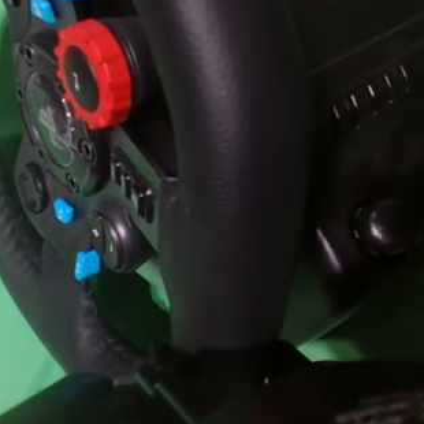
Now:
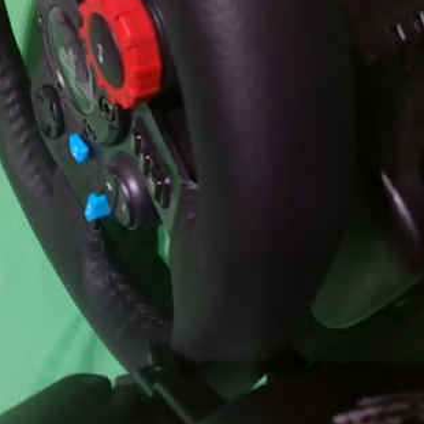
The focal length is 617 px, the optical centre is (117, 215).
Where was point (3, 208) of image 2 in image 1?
out of view
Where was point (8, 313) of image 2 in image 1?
out of view
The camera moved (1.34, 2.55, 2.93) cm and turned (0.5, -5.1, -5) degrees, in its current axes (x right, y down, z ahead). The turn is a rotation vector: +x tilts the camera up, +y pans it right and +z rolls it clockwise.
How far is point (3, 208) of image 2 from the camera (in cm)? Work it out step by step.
Match in image 1: out of view, so can't triangulate
Estimated depth ~ 40.5 cm
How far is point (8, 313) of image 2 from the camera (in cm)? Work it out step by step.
Match in image 1: out of view, so can't triangulate
Estimated depth ~ 39.8 cm
